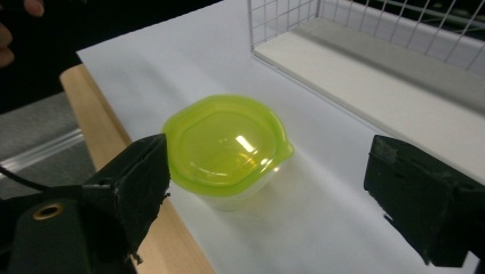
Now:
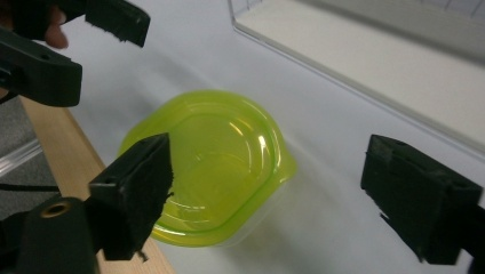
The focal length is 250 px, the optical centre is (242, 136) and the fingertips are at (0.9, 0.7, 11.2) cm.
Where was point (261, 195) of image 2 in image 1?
[261, 171]
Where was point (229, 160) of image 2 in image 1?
[241, 147]
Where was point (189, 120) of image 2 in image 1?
[215, 115]
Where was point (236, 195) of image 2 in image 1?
[241, 171]
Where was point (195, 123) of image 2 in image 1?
[219, 118]
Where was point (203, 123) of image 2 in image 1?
[225, 119]
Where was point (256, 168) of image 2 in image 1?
[261, 154]
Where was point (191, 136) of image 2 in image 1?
[215, 127]
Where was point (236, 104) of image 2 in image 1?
[253, 107]
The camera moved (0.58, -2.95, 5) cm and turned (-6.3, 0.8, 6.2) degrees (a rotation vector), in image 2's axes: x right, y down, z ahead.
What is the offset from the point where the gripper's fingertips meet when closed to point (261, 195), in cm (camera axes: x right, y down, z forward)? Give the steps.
In image 1: (261, 171)
Lens distortion: small
Without the rotation = (261, 171) rotated by (6.3, -0.8, -6.2) degrees = (259, 141)
Parallax in y = 141 - 195 = -54 px
Pixels from centre = 141 - 136 = 5 px
Depth = (focal length · move down - pixels from centre · move ahead) / parallax = (250 · (-2.95) - 5 · 5) / (-54) = (-737.5 - 25) / (-54) = -762.5 / (-54) = 14.1 cm
Right of the camera = (x - centre x) · depth / focal length = (261 - 242) · 14.1 / 250 = 1.1 cm
Down from the camera = (y - centre y) · depth / focal length = (195 - 136) · 14.1 / 250 = 3.3 cm
Offset = (right, down, depth) - fingertips = (1.1, 3.3, 14.1) - (0.9, 0.7, 11.2) = (0.2, 2.6, 2.9) cm
Would the fingertips close on that exact spot? no
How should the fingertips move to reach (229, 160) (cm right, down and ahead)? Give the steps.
In image 1: (241, 147)
Lens distortion: small
Without the rotation = (241, 147) rotated by (6.3, -0.8, -6.2) degrees = (237, 120)
Parallax in y = 120 - 160 = -40 px
Pixels from centre = 120 - 136 = -16 px
Depth = (focal length · move down - pixels from centre · move ahead) / parallax = (250 · (-2.95) - (-16) · 5) / (-40) = (-737.5 - (-80)) / (-40) = -657.5 / (-40) = 16.4 cm
Right of the camera = (x - centre x) · depth / focal length = (229 - 242) · 16.4 / 250 = -0.9 cm
Down from the camera = (y - centre y) · depth / focal length = (160 - 136) · 16.4 / 250 = 1.6 cm
Offset = (right, down, depth) - fingertips = (-0.9, 1.6, 16.4) - (0.9, 0.7, 11.2) = (-1.8, 0.9, 5.2) cm
Would the fingertips close on that exact spot? no
